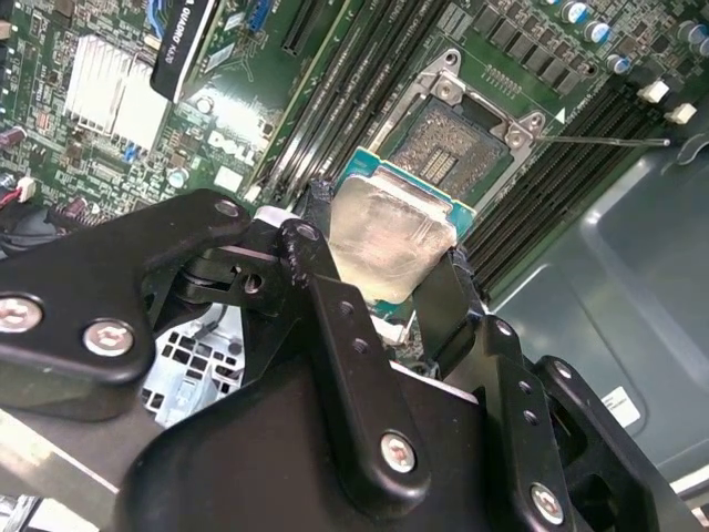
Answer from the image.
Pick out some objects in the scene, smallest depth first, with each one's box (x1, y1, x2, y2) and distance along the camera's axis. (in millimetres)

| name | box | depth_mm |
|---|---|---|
| silver capacitor | [584, 21, 610, 44] | 195 |
| silver capacitor | [606, 54, 631, 75] | 204 |
| silver heatsink | [64, 35, 168, 150] | 212 |
| green motherboard | [1, 0, 709, 221] | 221 |
| silver capacitor | [167, 167, 189, 190] | 246 |
| black RAM slot | [465, 83, 661, 291] | 249 |
| white plastic grid part | [141, 307, 245, 427] | 304 |

